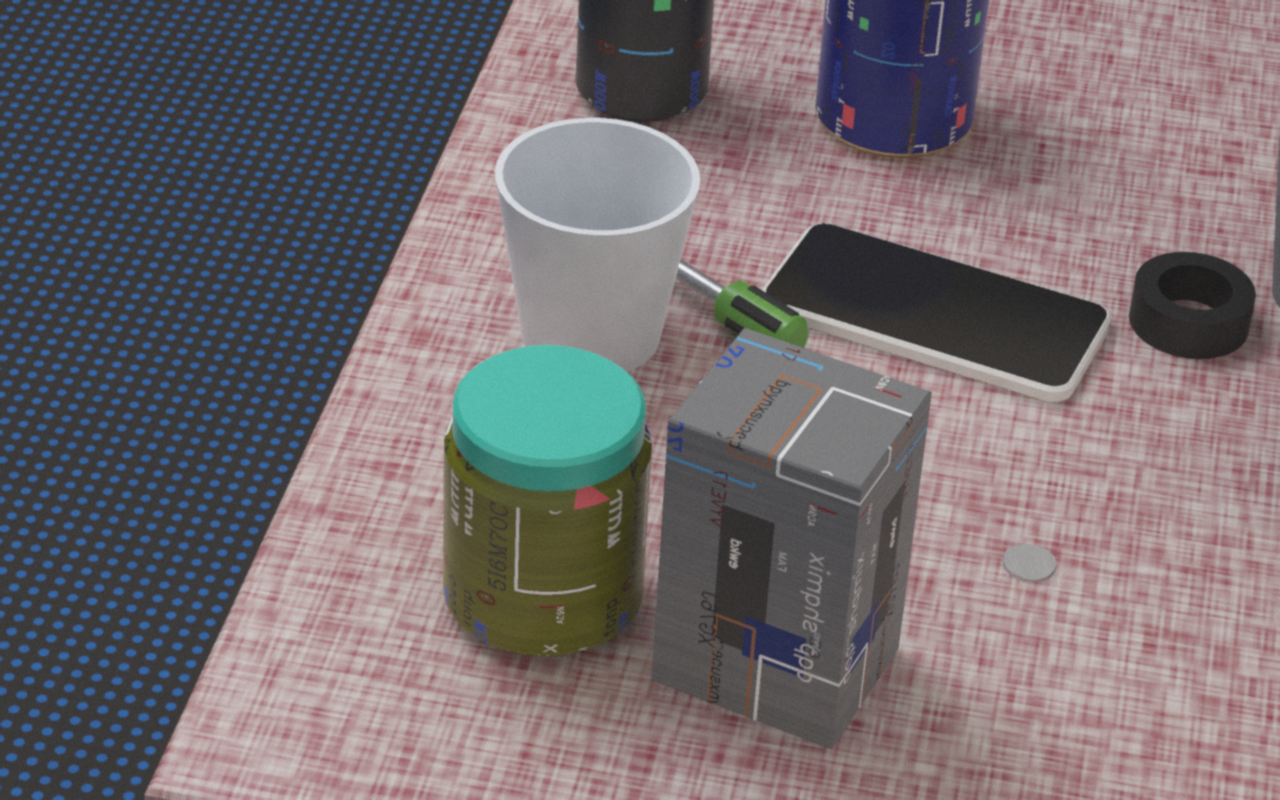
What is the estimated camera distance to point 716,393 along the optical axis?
3.655ft

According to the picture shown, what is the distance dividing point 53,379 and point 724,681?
1.334m

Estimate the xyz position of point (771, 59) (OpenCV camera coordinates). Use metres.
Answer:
(0.063, -0.163, 1.519)

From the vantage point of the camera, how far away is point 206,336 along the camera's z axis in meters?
2.452

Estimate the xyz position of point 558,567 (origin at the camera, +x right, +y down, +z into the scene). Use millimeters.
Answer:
(-30, 61, 1153)

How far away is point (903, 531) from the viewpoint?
3.767 ft

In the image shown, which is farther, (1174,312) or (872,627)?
(1174,312)

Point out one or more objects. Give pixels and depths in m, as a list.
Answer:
- phone (941, 311): 1.354 m
- jar (546, 500): 1.136 m

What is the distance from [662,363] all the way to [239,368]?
1137 mm

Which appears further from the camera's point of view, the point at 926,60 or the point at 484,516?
the point at 926,60

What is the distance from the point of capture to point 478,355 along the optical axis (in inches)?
52.33

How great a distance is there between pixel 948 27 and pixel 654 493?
28.4cm

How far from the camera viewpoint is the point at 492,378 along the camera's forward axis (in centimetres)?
116.2

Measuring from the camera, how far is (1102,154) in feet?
4.815

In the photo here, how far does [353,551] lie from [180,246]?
4.429 ft

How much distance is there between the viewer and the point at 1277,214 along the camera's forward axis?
1.358m

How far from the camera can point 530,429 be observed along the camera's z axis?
1.140 meters

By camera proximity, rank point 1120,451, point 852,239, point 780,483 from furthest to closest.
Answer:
1. point 852,239
2. point 1120,451
3. point 780,483
